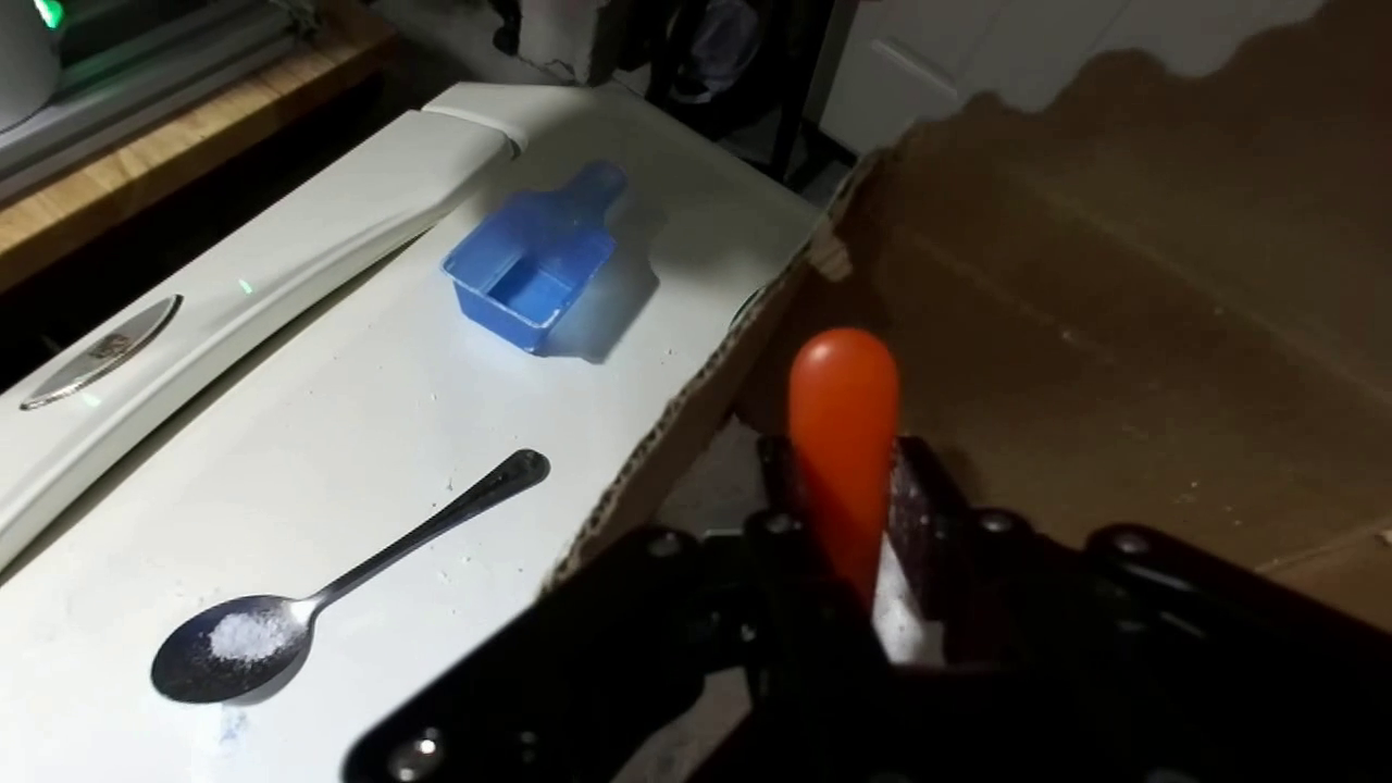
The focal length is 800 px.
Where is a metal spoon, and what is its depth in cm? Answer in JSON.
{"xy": [196, 675], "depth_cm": 31.0}
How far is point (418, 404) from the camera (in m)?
0.403
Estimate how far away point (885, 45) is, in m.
1.552
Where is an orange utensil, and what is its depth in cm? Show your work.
Position in the image: (843, 384)
Opposite edges: (797, 464), (890, 469)
Apparent span = √((890 - 797)² + (469 - 464)²) = 93 px
True span ≈ 1.9 cm
Depth = focal length · true span / apparent span = 800 · 1.9 / 93 = 16.3 cm
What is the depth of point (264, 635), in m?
0.329
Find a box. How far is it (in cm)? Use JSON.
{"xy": [1118, 286], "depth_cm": 17.3}
